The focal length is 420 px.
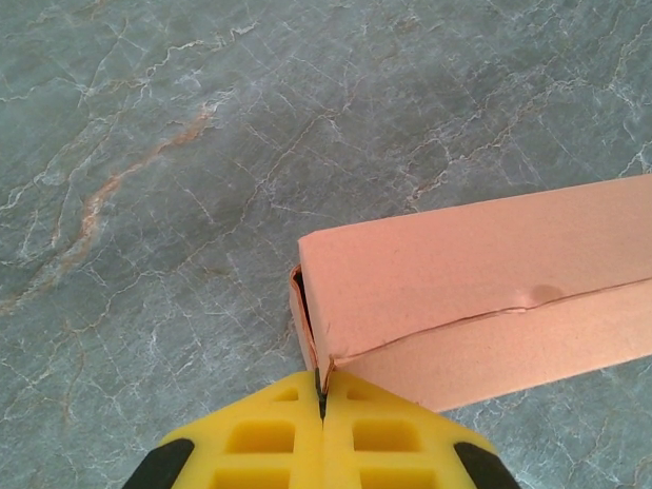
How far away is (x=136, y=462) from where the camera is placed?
0.175 meters

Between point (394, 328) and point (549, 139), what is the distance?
7.92 inches

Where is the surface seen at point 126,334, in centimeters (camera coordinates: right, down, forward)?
(-9.0, 4.1, 18.4)

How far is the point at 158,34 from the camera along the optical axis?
0.214m

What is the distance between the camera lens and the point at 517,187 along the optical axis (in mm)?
224

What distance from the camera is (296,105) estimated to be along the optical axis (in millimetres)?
216

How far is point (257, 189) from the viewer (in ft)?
0.672

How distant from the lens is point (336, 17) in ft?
0.753

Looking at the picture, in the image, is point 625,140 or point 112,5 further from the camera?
point 625,140

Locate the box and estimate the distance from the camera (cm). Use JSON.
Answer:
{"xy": [480, 273], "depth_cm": 9.2}

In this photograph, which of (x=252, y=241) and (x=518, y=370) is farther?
(x=252, y=241)

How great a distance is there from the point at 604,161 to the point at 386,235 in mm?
201

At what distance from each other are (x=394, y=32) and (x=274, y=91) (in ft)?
0.257

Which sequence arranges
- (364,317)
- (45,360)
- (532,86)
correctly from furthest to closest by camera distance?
(532,86) > (45,360) > (364,317)

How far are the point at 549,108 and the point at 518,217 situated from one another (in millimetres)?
170

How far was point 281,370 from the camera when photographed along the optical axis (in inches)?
7.49

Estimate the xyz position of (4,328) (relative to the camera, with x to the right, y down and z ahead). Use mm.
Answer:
(-141, 37, 178)

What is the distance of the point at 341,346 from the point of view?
3.13 inches
